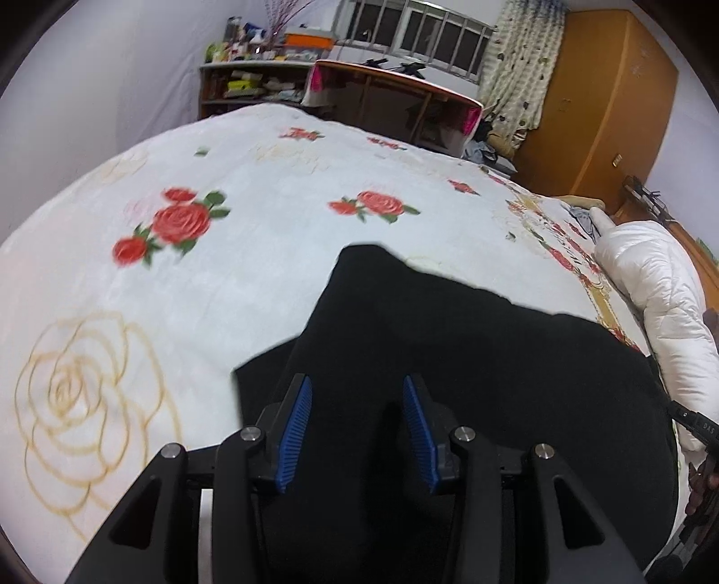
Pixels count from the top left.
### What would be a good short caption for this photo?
Gripper over black cloth on a floral bed

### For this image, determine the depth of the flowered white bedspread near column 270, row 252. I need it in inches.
11.6 inches.

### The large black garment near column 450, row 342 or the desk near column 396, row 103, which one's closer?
The large black garment.

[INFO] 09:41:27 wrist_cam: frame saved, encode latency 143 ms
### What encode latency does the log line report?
The log line reports an encode latency of 143 ms.

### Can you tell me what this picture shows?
A black gripper with blue pads is poised over a black piece of fabric on a white bed covering printed with red roses, with a wardrobe, a curtain and a cluttered shelf in the background.

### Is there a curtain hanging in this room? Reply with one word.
Yes

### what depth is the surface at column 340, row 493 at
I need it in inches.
3.9 inches.

